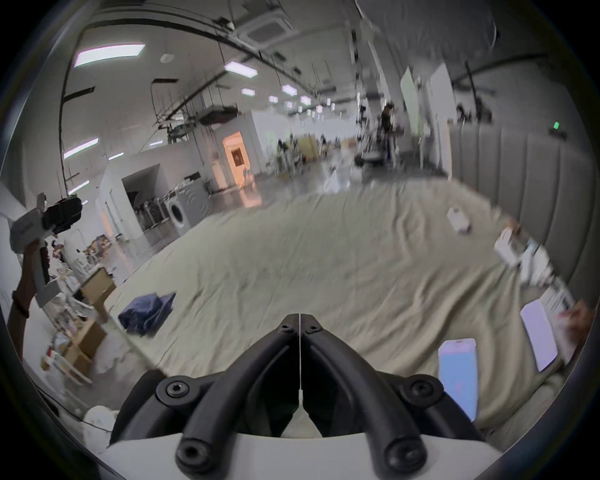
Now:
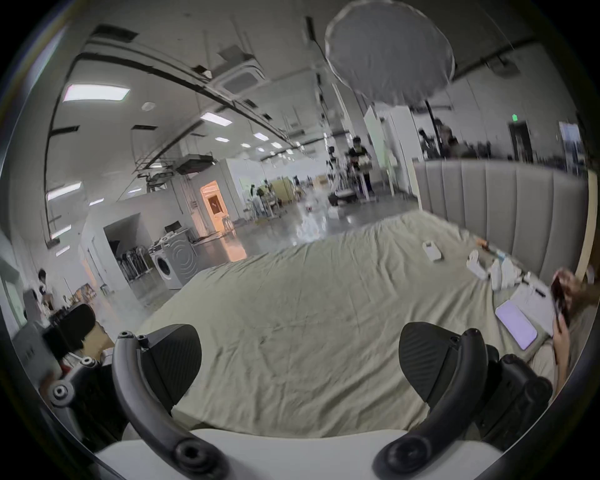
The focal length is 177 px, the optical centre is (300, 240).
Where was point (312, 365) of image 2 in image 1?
hidden
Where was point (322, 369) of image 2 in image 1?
hidden
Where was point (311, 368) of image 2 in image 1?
hidden
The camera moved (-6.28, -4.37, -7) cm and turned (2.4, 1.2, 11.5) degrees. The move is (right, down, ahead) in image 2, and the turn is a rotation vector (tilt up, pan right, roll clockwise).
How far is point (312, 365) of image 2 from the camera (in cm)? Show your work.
In image 1: hidden, so can't triangulate
Depth by eye ≈ 38.3 cm
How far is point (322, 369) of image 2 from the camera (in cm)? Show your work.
In image 1: hidden, so can't triangulate
Depth by eye ≈ 36.5 cm
